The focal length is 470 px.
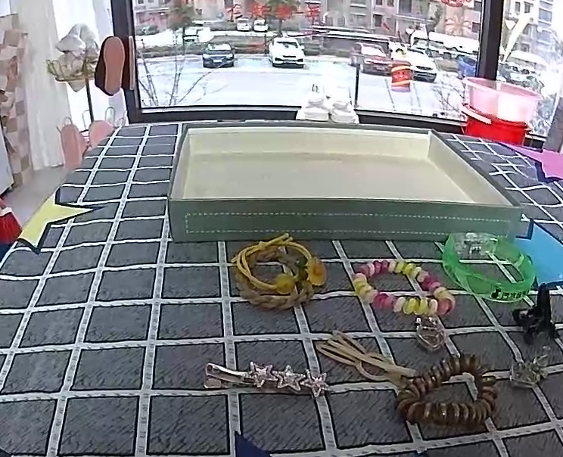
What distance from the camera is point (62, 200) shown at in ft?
1.33

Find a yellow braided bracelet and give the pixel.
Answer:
(278, 275)

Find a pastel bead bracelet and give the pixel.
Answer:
[403, 286]

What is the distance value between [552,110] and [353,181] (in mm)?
2236

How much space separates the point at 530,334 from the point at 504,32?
7.517ft

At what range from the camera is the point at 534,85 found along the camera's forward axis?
2.14 metres

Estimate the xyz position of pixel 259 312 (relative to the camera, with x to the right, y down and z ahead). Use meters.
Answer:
(-0.013, 0.050, 0.275)

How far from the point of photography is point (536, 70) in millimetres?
2104

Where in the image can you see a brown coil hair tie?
(447, 392)

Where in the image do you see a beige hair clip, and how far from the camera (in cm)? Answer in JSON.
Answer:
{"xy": [364, 362], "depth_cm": 23.9}

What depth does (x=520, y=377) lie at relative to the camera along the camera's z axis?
22.8 cm

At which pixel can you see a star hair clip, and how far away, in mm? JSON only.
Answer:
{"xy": [265, 379], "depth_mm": 219}

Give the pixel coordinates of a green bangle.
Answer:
(489, 262)

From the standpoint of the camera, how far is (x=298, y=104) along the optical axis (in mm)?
2239

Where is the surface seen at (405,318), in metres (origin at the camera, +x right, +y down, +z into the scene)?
(0.077, 0.053, 0.278)

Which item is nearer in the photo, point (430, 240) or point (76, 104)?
point (430, 240)

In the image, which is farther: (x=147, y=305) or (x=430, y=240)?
(x=430, y=240)

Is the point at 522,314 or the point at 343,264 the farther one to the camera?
the point at 343,264

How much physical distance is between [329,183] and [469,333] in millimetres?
218

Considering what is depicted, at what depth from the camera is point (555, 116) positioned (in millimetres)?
2010

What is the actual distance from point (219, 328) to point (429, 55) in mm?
2234

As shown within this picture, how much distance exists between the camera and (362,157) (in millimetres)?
524

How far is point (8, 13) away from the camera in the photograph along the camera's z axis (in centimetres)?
165.5
